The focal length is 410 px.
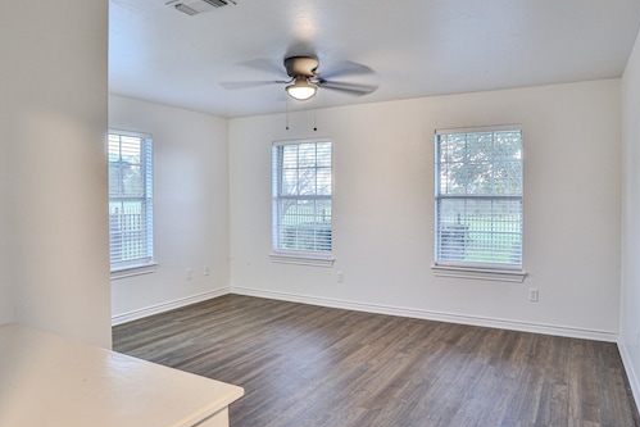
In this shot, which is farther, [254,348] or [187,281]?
[187,281]

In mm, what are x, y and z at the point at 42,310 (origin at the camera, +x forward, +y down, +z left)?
(1461, 334, 941)

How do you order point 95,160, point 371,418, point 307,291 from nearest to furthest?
point 95,160
point 371,418
point 307,291

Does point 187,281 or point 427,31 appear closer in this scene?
point 427,31

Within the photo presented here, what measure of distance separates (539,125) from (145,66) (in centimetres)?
366

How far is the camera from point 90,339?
1.57 metres

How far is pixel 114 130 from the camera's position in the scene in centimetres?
453

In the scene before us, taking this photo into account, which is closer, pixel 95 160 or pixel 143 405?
pixel 143 405

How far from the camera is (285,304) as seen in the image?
212 inches

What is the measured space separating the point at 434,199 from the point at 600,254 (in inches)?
65.9

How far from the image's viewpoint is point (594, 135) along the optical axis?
3.68 meters

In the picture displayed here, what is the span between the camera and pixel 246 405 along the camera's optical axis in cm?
270

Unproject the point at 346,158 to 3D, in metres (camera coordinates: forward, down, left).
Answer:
(5.02, -0.67, -0.34)

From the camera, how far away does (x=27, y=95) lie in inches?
55.7

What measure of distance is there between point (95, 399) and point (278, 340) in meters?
3.19

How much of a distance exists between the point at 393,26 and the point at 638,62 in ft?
5.55

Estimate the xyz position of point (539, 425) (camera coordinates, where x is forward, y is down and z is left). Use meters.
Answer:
(2.34, 1.26, -1.31)

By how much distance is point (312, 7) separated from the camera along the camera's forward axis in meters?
2.39

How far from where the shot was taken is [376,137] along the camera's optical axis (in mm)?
4803

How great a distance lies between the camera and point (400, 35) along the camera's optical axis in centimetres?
276

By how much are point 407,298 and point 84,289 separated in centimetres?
371

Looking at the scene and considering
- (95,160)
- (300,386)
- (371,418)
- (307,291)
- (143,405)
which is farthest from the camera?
(307,291)

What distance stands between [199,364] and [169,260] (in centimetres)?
207
